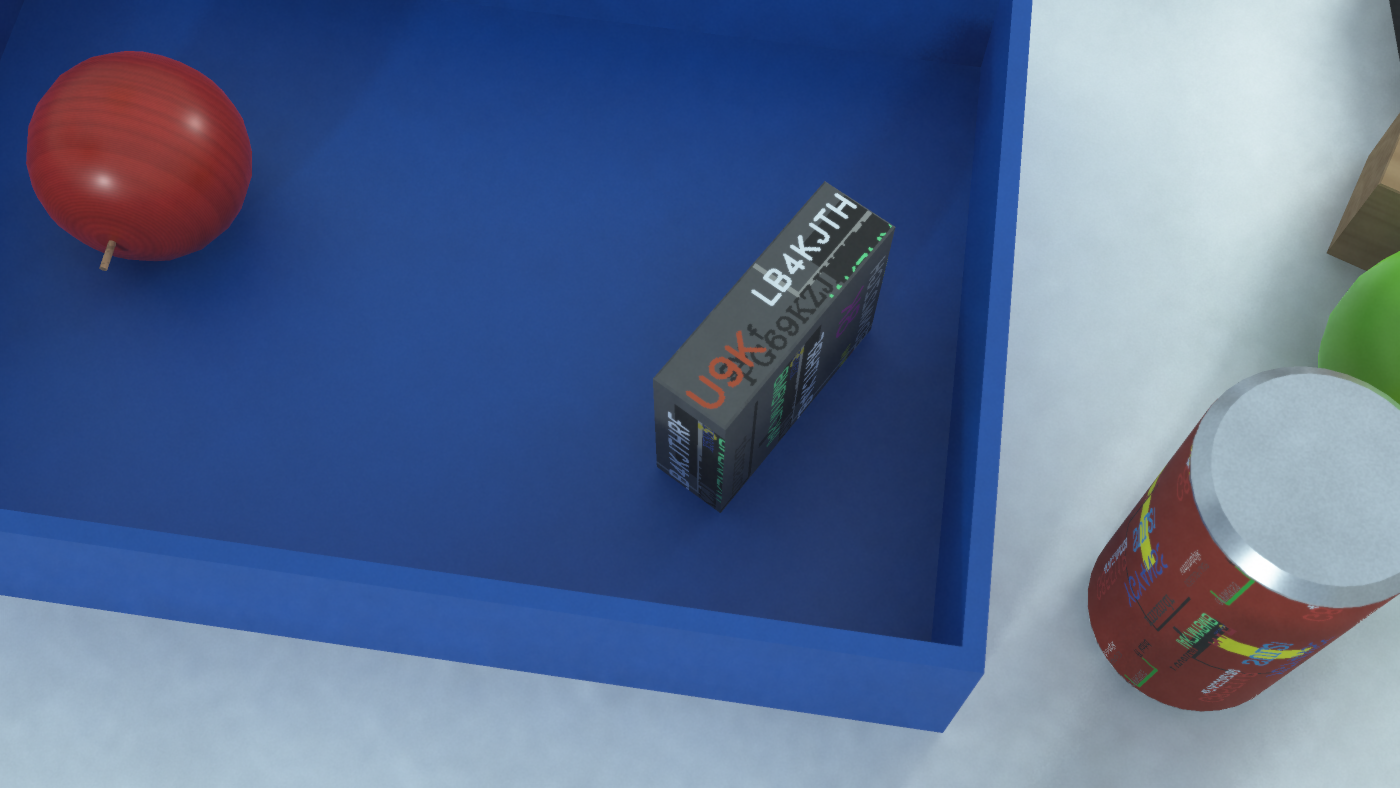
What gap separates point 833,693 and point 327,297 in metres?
0.227

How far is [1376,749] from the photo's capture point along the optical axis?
49.1 centimetres

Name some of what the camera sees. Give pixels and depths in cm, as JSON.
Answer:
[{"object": "box", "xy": [770, 346], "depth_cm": 46.4}]

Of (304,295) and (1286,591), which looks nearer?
(1286,591)

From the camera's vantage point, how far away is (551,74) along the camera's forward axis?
1.938 ft

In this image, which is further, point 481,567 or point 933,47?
point 933,47

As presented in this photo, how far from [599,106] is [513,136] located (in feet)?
0.112

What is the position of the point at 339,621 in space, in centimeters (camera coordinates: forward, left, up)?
(47.5, 10.9, -6.9)

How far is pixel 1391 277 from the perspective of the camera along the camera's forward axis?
1.606 ft

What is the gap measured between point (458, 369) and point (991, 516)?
0.645ft

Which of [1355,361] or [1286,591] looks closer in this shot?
[1286,591]

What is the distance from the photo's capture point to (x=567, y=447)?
52.8 cm

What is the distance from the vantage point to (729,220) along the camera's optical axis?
56.5cm

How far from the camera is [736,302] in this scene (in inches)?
18.52

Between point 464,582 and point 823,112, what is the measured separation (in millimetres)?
245

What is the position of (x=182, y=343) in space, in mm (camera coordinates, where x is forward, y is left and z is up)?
(543, 179, 18)

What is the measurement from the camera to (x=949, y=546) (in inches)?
19.16

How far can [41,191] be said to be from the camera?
511 mm
